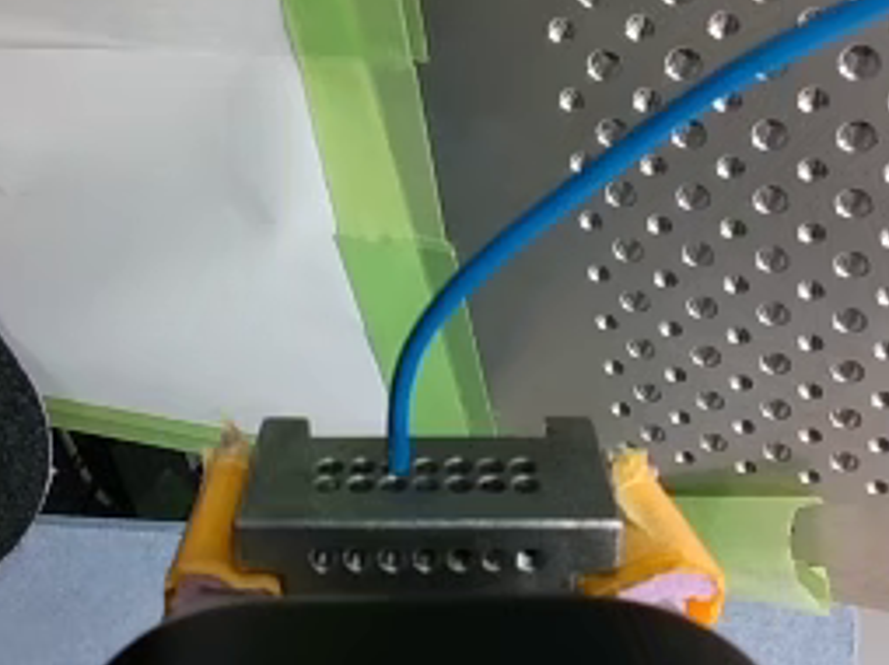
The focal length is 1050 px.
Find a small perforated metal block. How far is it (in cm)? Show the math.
Location: (498, 523)
Edge pixels: (243, 507), (614, 507)
Span in pixels = 614 - 243 = 371 px
Physical span: about 4.0 cm
Distance = focal length * physical span / span in pixels = 1050 * 4.0 / 371 = 11.3 cm
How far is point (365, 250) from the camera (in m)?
0.353
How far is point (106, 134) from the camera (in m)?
0.376
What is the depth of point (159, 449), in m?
0.947
